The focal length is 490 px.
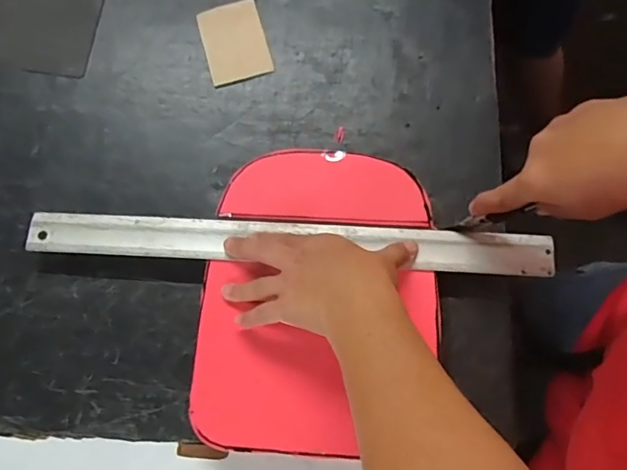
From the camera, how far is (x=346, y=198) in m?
0.48

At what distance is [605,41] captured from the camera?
135.9 cm

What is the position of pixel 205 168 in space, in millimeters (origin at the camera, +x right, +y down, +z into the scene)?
(-113, -69, 520)

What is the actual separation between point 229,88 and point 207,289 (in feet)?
0.73

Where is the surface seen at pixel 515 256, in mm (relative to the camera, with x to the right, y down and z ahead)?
(189, 20, 454)

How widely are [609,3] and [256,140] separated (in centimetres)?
134.0

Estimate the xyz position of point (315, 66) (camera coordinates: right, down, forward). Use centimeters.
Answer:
(0.2, -18.5, 55.0)

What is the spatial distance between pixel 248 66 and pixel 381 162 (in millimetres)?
186

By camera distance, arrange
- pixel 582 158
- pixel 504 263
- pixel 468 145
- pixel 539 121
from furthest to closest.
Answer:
pixel 539 121 → pixel 468 145 → pixel 504 263 → pixel 582 158

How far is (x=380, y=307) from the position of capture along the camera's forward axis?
324mm

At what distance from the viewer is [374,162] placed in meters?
0.49

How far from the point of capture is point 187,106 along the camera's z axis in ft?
1.77

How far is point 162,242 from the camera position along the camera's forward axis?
1.564 feet

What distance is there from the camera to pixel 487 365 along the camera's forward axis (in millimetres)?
449

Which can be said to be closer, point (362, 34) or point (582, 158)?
point (582, 158)

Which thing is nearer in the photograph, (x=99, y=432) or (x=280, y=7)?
(x=99, y=432)

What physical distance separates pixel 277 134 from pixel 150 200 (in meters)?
0.15

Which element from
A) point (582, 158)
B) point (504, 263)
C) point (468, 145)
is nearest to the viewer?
point (582, 158)

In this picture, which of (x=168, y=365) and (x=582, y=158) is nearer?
(x=582, y=158)

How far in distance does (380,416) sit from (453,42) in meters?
0.45

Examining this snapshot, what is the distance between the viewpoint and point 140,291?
492 mm

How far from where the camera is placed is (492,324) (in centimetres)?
46.8

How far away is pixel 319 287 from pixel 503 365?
210mm
